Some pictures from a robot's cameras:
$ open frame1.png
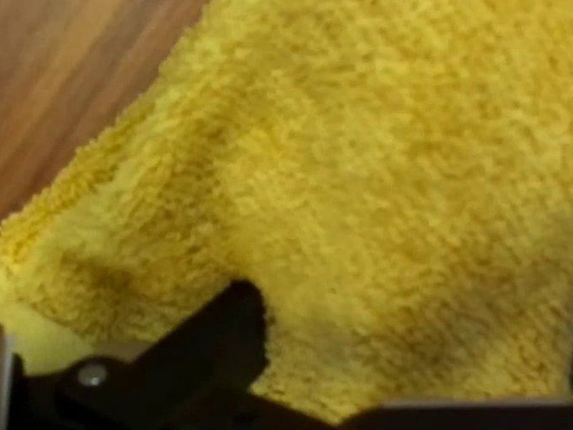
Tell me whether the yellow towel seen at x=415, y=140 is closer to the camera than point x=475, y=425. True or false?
false

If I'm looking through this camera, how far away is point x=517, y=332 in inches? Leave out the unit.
5.7

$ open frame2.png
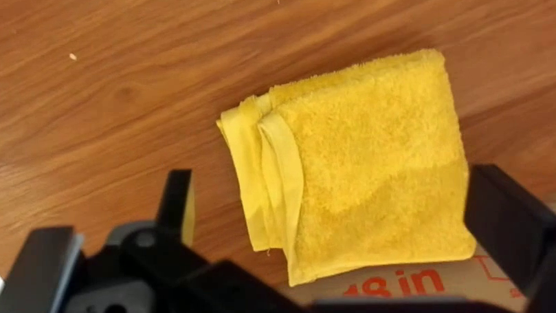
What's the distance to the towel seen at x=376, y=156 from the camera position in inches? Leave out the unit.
16.1

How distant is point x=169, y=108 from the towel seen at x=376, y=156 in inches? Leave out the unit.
6.8

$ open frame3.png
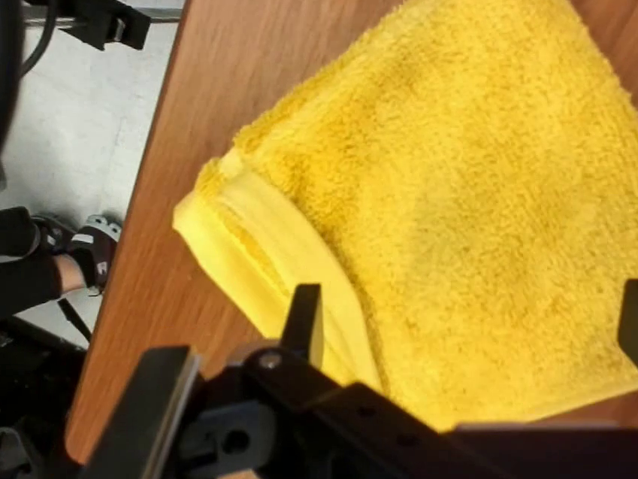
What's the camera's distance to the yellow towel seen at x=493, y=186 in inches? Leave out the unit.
8.3

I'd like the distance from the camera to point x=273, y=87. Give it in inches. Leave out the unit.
9.2

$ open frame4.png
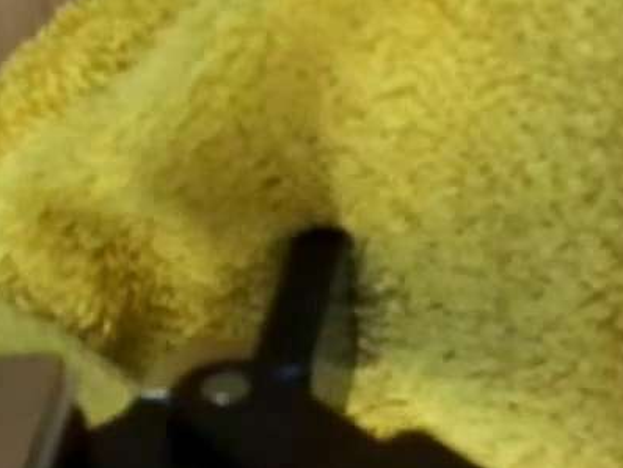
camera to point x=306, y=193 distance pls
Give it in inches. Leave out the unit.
5.8

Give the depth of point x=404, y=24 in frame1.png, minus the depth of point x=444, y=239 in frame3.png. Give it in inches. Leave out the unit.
-4.0

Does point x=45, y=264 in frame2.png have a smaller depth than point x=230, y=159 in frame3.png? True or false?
true

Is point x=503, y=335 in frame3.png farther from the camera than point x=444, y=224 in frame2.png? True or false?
false

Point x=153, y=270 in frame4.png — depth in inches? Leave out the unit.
5.9

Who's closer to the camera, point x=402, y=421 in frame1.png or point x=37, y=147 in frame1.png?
point x=402, y=421 in frame1.png

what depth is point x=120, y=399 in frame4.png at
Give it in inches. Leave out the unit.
5.7

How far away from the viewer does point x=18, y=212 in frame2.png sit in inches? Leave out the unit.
18.2

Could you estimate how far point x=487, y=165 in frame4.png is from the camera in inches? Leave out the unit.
5.5

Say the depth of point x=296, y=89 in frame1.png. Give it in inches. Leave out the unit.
5.2

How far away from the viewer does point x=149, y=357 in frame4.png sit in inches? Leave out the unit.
6.1

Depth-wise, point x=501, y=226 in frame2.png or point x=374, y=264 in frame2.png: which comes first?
point x=501, y=226 in frame2.png

